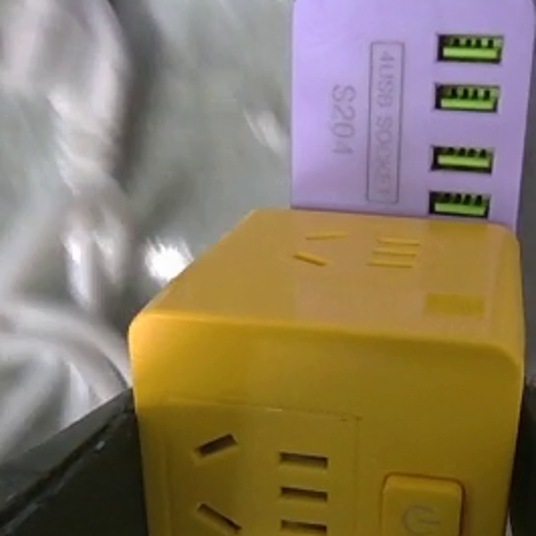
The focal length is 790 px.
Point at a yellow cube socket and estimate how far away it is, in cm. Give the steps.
Position in the image: (331, 363)
Opposite edges: (140, 418), (514, 442)
Span in the image = √((514 - 140)² + (442 - 418)²) = 375 px
Real span ≈ 5.7 cm
Distance from the camera = focal length · real span / span in the image = 790 · 5.7 / 375 = 12.0 cm
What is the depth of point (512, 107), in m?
0.16
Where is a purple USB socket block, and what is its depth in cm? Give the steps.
Position in the image: (371, 25)
Opposite edges: (293, 79), (526, 100)
Span in the image = √((526 - 293)² + (100 - 79)²) = 234 px
Real span ≈ 4.8 cm
Distance from the camera = focal length · real span / span in the image = 790 · 4.8 / 234 = 16.2 cm
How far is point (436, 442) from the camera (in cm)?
11.5
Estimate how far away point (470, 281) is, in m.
0.13
